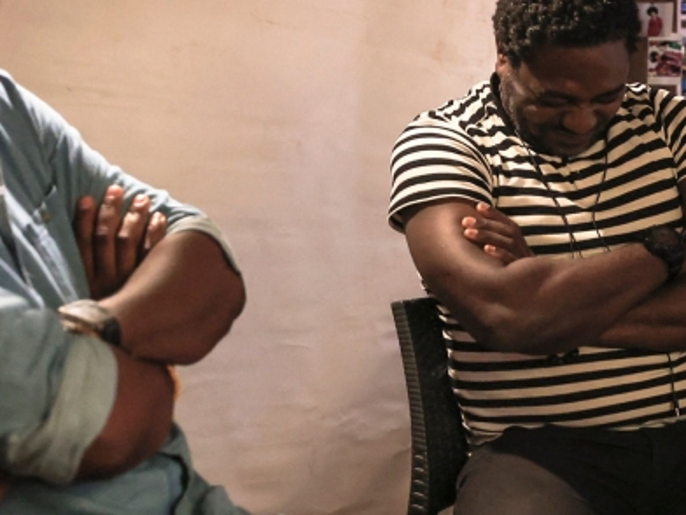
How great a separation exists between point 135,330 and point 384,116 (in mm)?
2281

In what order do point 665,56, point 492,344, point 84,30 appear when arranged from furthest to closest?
point 665,56, point 84,30, point 492,344

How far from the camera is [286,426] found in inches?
153

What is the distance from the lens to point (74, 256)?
6.70 ft

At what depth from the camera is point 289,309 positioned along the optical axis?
3.85 meters

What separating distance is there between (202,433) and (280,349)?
34cm

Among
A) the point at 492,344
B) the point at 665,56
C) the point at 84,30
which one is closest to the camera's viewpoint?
the point at 492,344

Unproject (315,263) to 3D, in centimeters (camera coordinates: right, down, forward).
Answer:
(-8, 2, 389)

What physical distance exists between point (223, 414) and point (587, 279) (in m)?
1.59

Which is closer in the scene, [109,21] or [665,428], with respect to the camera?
[665,428]

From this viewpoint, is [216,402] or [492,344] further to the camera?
[216,402]

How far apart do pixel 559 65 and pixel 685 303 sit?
0.57 meters

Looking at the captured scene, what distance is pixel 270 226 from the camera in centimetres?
379

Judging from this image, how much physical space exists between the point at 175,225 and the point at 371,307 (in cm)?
199

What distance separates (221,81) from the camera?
12.0 feet

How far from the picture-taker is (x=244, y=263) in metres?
3.75

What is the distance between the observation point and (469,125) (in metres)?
2.79

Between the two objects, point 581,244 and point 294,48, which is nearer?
point 581,244

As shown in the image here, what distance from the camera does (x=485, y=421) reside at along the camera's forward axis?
2682mm

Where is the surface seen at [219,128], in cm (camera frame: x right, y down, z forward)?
(-35, -37, 368)

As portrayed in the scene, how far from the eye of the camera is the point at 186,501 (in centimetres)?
188

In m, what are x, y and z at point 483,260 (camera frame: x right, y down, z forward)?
(0.28, 0.01, 2.46)

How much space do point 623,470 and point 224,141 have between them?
1.67m
